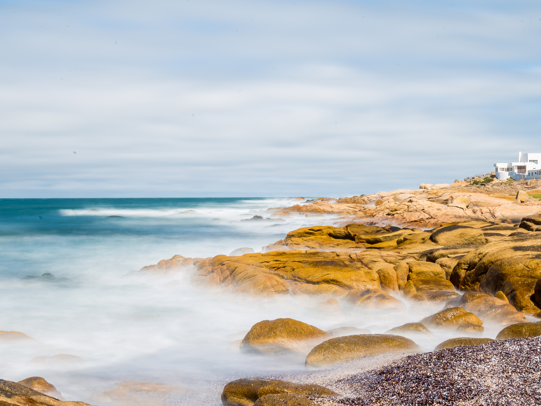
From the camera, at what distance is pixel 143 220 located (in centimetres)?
6372

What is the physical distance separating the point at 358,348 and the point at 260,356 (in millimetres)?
2073

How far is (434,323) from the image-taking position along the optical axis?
10566 mm

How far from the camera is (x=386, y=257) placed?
54.6ft

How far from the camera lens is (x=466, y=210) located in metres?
32.3

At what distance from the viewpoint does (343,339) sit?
29.3 ft

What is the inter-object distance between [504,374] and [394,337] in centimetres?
258

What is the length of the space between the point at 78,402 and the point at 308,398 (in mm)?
2734

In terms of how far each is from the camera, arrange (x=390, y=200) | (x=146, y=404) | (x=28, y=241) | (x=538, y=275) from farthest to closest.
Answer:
(x=390, y=200) → (x=28, y=241) → (x=538, y=275) → (x=146, y=404)

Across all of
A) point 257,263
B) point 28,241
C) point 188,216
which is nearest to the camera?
point 257,263

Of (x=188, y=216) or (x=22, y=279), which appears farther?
(x=188, y=216)

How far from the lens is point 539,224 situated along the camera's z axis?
2037cm

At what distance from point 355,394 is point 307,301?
24.0 feet

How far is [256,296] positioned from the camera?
14.9 meters

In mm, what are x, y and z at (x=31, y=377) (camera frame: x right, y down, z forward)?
(-3769, 2767, 8176)

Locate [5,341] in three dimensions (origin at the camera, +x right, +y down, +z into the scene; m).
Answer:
(-5.81, 3.06, 11.41)

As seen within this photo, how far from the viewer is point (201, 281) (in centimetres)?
1781

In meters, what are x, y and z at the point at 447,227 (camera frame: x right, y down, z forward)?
(6.76, 0.96, 19.48)

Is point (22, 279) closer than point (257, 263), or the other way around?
point (257, 263)

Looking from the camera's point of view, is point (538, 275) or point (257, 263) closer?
point (538, 275)

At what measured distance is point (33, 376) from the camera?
9.28m

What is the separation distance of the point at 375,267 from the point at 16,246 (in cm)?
2883

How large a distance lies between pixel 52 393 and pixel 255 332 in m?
3.87
